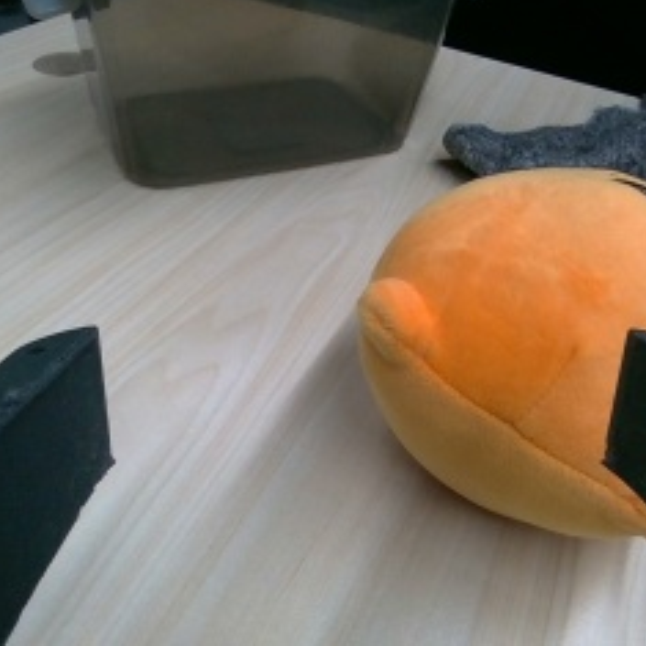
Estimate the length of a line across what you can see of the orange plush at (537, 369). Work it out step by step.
Real span ≈ 12.0 cm
Endpoints: (479, 503), (623, 176)
Span in the image = √((623 - 479)² + (503 - 176)²) = 357 px
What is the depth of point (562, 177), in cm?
20.1
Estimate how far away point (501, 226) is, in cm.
18.4
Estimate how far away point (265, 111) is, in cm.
37.2
